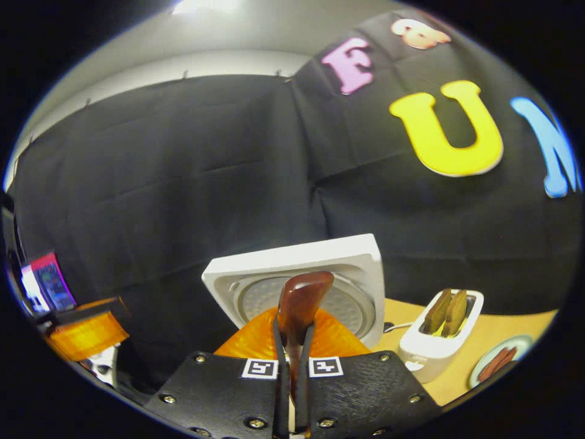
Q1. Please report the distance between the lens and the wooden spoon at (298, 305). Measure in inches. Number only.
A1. 3.7

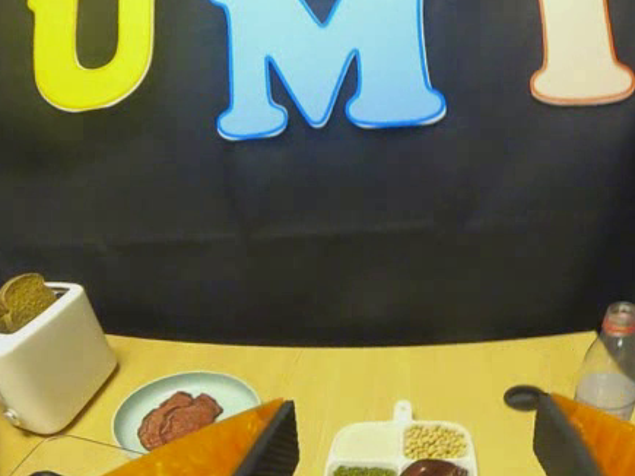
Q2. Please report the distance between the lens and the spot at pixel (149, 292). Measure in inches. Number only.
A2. 32.1

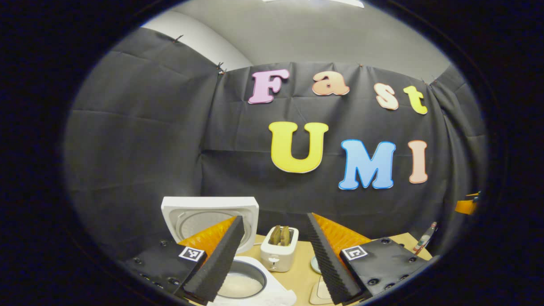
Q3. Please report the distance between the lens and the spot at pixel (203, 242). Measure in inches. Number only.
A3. 3.3

